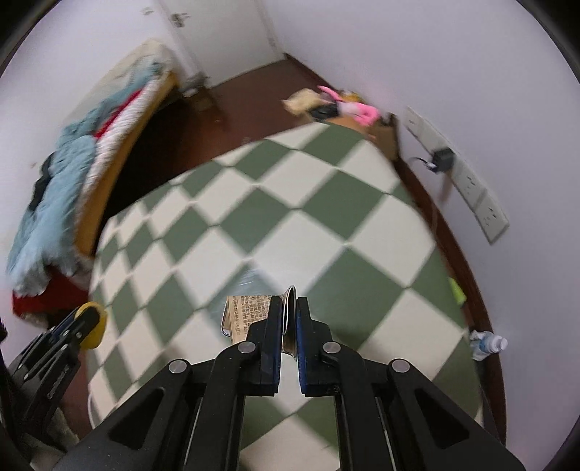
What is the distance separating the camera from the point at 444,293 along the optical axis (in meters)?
0.175

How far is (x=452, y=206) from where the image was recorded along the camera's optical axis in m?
0.500

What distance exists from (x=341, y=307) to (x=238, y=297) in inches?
3.87

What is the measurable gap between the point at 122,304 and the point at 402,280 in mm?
390

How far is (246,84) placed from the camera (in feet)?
5.280

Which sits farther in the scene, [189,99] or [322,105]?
[189,99]

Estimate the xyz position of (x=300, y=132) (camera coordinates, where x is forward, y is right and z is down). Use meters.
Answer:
(0.331, 0.019, -0.186)

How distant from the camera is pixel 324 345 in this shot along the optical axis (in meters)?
0.076

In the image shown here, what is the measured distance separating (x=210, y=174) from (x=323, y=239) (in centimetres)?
22.7

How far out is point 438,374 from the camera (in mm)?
144

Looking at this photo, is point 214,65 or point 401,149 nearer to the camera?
point 401,149

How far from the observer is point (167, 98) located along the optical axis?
1.755 metres

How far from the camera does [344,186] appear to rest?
261 millimetres

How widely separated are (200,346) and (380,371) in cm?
21.3

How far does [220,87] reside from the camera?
5.768 feet

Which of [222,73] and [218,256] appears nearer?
[218,256]

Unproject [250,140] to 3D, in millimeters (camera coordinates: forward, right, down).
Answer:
(1110, -208, -573)

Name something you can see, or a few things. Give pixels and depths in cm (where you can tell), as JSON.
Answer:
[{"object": "peel", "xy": [92, 342]}, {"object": "plastic bottle", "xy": [486, 344]}, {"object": "table", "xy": [290, 202], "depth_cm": 27.1}, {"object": "brown printed paper wrapper", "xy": [250, 313], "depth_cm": 15.0}]
